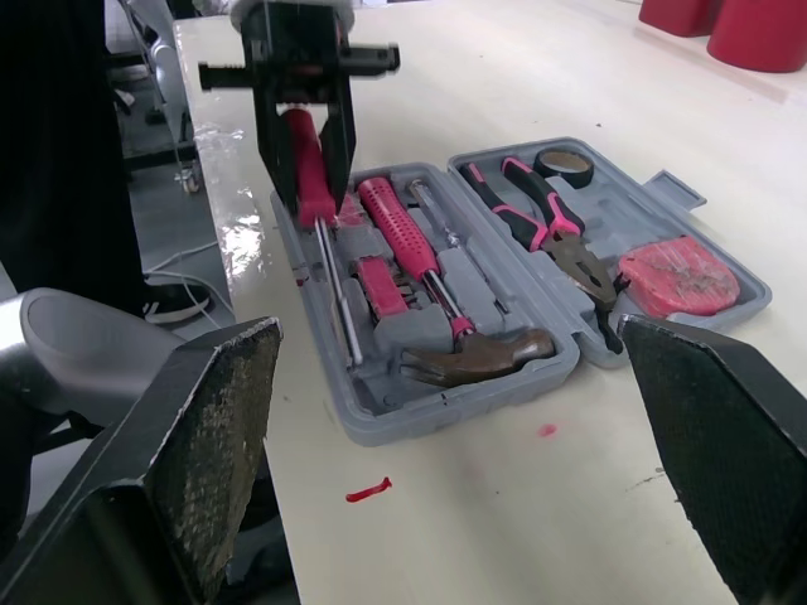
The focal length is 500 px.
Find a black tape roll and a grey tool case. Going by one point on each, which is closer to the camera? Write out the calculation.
Black tape roll: at (568, 164), depth ≈ 36.3 cm
Grey tool case: at (508, 289), depth ≈ 27.0 cm
Comparison: 27.0 < 36.3
Closer to the camera: grey tool case
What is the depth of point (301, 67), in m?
0.24
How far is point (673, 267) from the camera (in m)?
0.28
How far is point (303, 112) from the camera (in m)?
0.27
